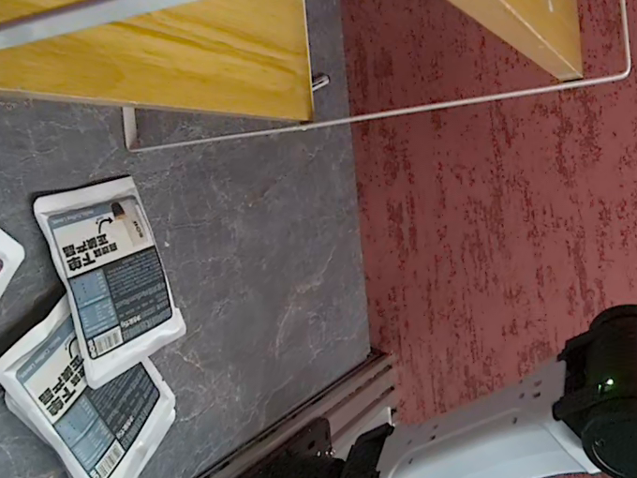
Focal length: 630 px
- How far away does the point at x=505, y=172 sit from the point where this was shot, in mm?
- That's 827mm.
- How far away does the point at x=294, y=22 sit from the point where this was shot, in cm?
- Roughly 41cm.
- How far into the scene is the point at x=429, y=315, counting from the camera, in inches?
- It's roughly 35in from the lens.
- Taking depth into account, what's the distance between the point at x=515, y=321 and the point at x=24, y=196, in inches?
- Around 25in, point to point.
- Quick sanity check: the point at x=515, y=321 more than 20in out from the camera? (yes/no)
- yes
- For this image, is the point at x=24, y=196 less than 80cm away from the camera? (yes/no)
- yes
